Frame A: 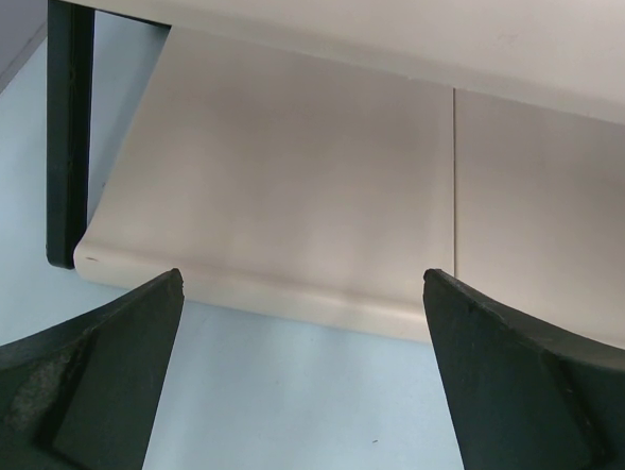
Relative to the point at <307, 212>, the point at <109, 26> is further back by 7 cm.
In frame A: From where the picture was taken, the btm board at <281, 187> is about 27 cm away.
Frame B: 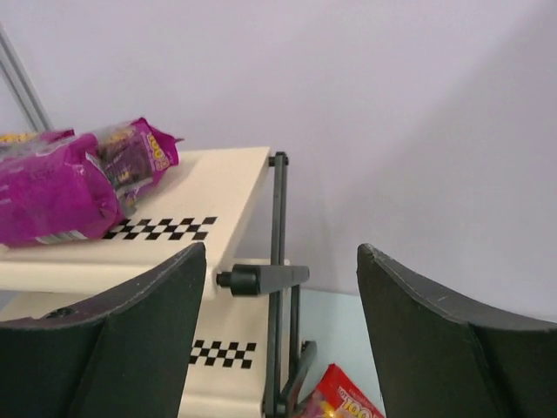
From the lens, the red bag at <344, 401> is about 51 cm away.
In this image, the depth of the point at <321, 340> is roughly 69 cm.
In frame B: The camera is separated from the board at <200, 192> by 38 cm.
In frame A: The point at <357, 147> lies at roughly 29 cm from the camera.
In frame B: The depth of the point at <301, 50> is 52 cm.
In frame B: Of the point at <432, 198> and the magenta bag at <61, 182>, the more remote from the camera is the point at <432, 198>.
